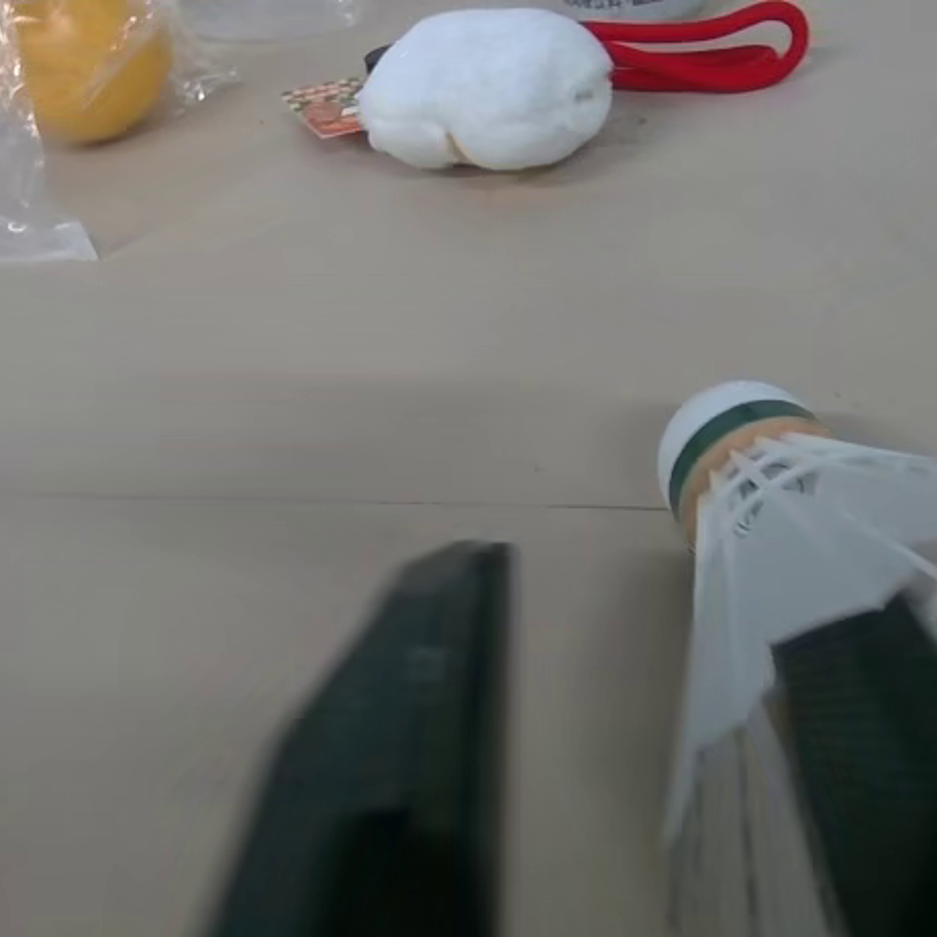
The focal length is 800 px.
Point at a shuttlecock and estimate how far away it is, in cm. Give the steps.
Location: (495, 90)
Opposite edges: (364, 88), (611, 88)
Size in the image = 611 − 364 = 247 px
True size ≈ 7.2 cm
Distance from the camera = focal length × true size ÷ size in the image = 800 × 7.2 ÷ 247 = 23.3 cm
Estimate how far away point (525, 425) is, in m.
0.158
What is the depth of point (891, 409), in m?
0.151
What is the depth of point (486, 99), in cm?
21.7
